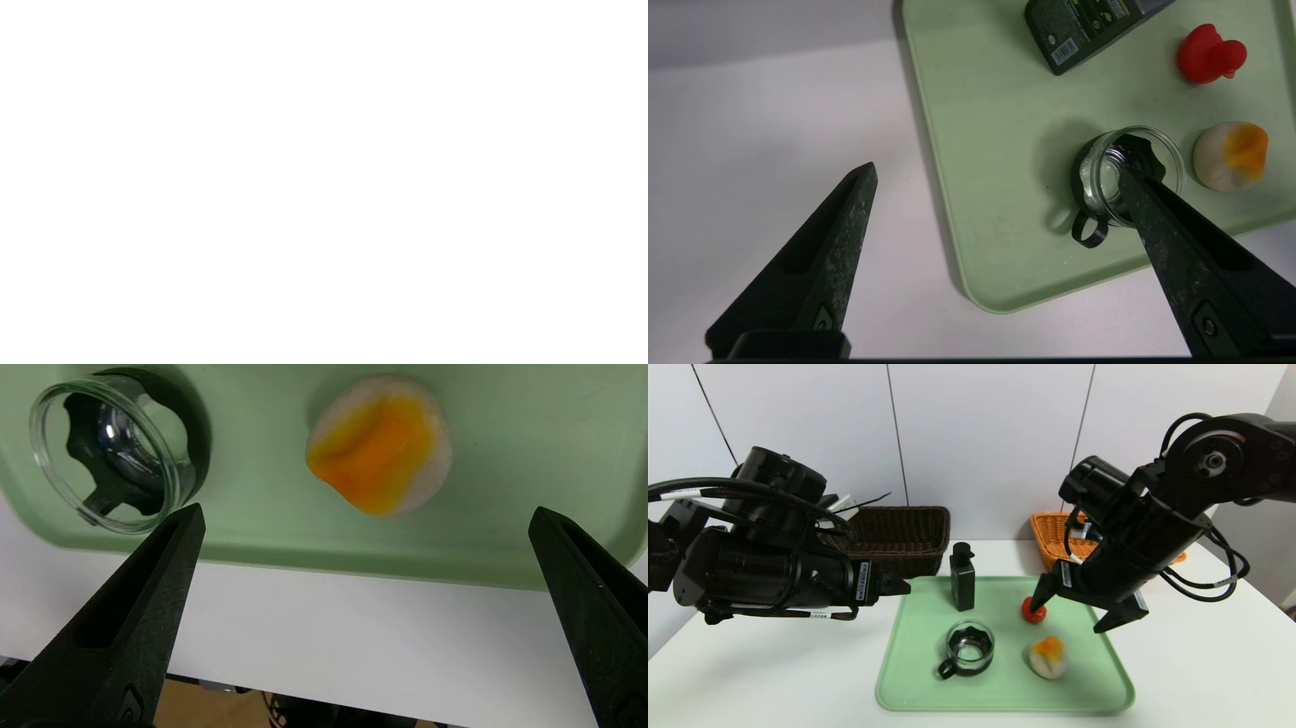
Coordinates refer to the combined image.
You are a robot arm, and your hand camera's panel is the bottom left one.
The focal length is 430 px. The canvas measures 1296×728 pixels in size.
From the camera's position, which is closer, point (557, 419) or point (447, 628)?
point (557, 419)

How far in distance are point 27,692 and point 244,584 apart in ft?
0.755

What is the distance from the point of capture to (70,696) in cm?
6.4

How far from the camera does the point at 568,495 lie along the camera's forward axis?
194 millimetres

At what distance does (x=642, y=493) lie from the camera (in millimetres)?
183

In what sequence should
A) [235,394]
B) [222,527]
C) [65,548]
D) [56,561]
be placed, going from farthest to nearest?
[56,561]
[65,548]
[222,527]
[235,394]

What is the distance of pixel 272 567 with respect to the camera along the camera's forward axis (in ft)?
0.875

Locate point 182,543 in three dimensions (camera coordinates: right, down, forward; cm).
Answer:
(-3.4, -0.1, 10.2)

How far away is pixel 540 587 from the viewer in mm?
219

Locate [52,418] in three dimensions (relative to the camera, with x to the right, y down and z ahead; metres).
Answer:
(-0.137, -0.065, 0.213)

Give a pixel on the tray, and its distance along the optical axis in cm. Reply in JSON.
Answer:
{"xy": [561, 399], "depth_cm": 17.4}

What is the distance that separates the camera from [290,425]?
218 mm

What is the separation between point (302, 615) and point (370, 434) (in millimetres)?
158

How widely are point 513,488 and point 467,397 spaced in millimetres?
49

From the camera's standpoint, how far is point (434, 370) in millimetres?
183

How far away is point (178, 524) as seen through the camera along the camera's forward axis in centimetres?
10.8

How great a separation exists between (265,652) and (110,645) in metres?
0.263

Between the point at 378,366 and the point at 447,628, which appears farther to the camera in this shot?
the point at 447,628
